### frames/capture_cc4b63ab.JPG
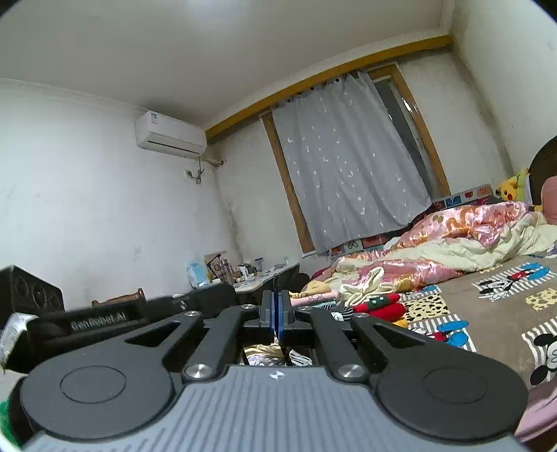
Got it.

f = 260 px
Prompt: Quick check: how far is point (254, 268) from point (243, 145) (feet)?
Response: 4.5 ft

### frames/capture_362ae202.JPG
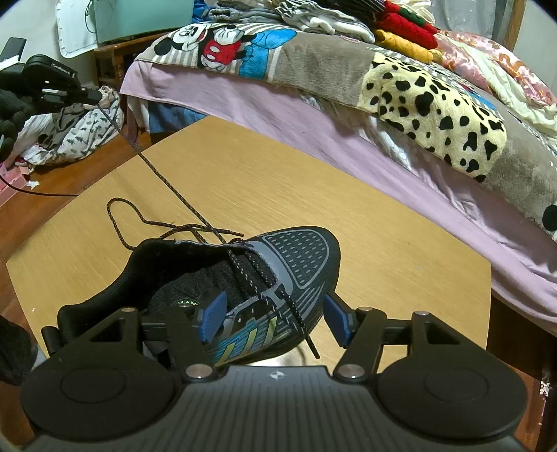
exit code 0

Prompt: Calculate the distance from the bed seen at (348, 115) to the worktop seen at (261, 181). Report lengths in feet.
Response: 0.7 ft

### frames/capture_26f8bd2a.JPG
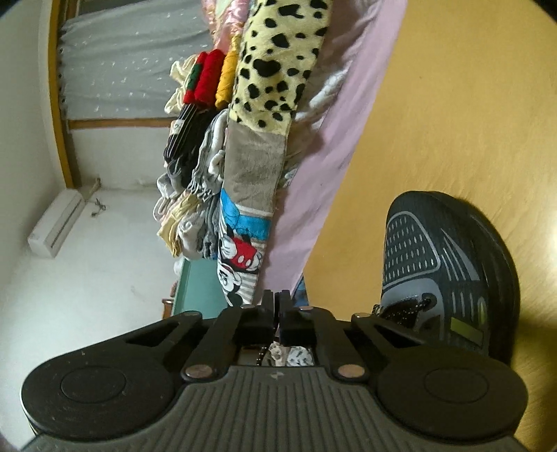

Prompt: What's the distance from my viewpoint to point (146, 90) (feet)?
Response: 6.1 ft

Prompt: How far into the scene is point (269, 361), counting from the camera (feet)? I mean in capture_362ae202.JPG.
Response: 0.7 ft

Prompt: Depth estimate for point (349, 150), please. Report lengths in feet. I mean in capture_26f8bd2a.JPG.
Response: 1.4 ft

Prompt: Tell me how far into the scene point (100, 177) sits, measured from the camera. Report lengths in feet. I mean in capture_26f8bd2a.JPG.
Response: 8.1 ft

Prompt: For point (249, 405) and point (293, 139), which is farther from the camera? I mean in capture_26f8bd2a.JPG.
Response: point (293, 139)

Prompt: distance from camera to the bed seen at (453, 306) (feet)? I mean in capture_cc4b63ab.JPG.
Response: 2.7 ft

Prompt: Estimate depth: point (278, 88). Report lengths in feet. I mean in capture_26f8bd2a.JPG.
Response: 1.3 ft

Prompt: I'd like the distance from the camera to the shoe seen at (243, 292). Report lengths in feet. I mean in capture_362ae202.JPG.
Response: 0.7 ft

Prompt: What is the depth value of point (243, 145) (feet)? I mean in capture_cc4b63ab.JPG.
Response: 9.2 ft

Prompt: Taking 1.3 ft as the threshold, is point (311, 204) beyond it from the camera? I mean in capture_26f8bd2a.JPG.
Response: yes

